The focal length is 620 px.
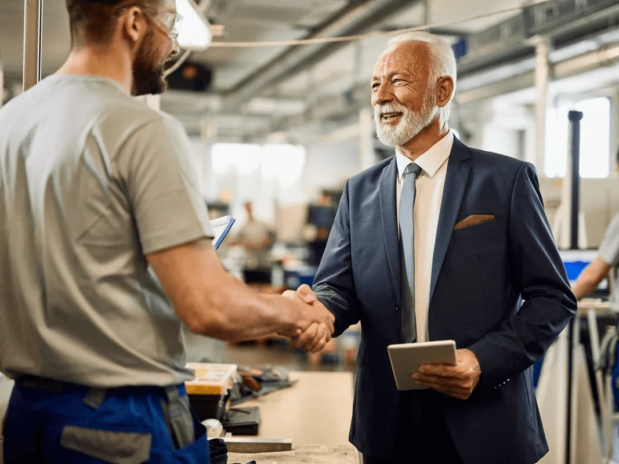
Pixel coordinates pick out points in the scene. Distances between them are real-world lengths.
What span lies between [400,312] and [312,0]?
611 cm

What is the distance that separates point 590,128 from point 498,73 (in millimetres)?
2845

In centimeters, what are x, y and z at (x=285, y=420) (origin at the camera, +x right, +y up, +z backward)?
(-9, -67, -221)

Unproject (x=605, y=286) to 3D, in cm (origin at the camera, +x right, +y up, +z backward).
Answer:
(205, -38, -423)

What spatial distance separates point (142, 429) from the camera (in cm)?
100

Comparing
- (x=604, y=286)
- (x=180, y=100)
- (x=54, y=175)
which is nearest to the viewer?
(x=54, y=175)

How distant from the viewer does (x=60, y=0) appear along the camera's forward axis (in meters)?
1.83

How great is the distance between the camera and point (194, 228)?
0.99 meters

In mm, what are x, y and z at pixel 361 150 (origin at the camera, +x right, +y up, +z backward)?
(768, 1211, -9148)

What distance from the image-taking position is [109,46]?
1.09 metres

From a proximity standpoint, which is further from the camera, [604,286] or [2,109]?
[604,286]

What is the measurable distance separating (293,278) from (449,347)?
8553mm

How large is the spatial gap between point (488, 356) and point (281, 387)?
1391 millimetres

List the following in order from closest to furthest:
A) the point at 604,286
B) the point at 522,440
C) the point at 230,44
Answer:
1. the point at 522,440
2. the point at 230,44
3. the point at 604,286

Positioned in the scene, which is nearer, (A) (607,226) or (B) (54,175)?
(B) (54,175)

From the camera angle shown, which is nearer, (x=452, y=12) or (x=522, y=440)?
(x=522, y=440)

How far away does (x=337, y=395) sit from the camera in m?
2.61

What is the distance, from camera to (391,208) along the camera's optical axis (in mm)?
1746

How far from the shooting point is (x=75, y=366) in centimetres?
100

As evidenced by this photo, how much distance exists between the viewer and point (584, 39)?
5.09 metres

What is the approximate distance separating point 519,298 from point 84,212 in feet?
3.97

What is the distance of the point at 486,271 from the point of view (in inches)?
62.2

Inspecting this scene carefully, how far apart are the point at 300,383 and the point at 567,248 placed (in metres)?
2.04
